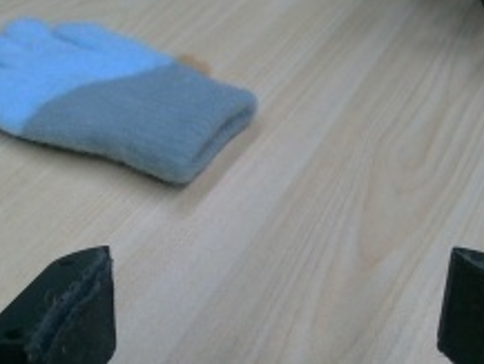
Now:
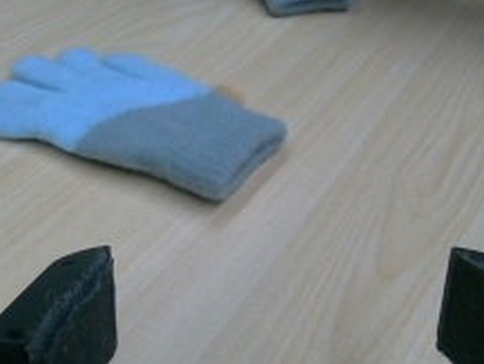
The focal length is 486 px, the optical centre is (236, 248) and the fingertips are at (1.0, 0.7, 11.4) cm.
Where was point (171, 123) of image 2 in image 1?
[129, 99]
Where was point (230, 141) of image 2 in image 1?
[194, 117]
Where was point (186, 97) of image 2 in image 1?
[145, 69]
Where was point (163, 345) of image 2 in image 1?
[124, 348]
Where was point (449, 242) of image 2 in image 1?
[436, 220]
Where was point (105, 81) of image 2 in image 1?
[56, 54]
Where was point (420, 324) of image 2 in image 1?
[407, 314]
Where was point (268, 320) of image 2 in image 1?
[239, 316]
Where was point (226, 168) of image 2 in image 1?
[188, 147]
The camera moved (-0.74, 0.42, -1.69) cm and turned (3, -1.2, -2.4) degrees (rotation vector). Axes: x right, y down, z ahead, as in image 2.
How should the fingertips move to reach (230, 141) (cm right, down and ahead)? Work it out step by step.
In image 1: (194, 117)
Lens distortion: small
Corrected for the turn = (194, 117) rotated by (-3, 1.2, 2.4) degrees = (210, 143)
Parallax in x = 210 - 230 = -20 px
Pixels from centre = 210 - 236 = -26 px
Depth = (focal length * move right - pixels from centre * move ahead) / parallax = (486 * (-0.74) - (-26) * (-1.69)) / (-20) = (-359.64 - 43.94) / (-20) = -403.58 / (-20) = 20.2 cm
Right of the camera = (x - centre x) * depth / focal length = (230 - 236) * 20.2 / 486 = -0.2 cm
Down from the camera = (y - centre y) * depth / focal length = (141 - 248) * 20.2 / 486 = -4.4 cm
From the fingertips = (right, down, depth) - fingertips = (-0.2, -4.4, 20.2) - (1.0, 0.7, 11.4) = (-1.2, -5.1, 8.8) cm
Between the fingers? no
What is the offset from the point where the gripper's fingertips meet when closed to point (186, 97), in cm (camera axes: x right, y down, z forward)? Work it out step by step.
In image 1: (145, 69)
Lens distortion: small
Corrected for the turn = (145, 69) rotated by (-3, 1.2, 2.4) degrees = (164, 95)
Parallax in x = 164 - 186 = -22 px
Pixels from centre = 164 - 236 = -72 px
Depth = (focal length * move right - pixels from centre * move ahead) / parallax = (486 * (-0.74) - (-72) * (-1.69)) / (-22) = (-359.64 - 121.68) / (-22) = -481.32 / (-22) = 21.9 cm
Right of the camera = (x - centre x) * depth / focal length = (186 - 236) * 21.9 / 486 = -2.3 cm
Down from the camera = (y - centre y) * depth / focal length = (97 - 248) * 21.9 / 486 = -6.8 cm
From the fingertips = (right, down, depth) - fingertips = (-2.3, -6.8, 21.9) - (1.0, 0.7, 11.4) = (-3.3, -7.5, 10.5) cm
Between the fingers? no
